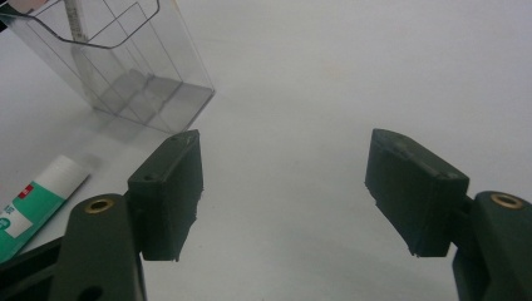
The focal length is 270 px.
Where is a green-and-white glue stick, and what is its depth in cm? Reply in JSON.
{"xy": [28, 212], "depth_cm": 18.7}
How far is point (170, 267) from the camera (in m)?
0.164
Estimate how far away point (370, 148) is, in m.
0.095
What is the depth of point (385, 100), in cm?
20.6
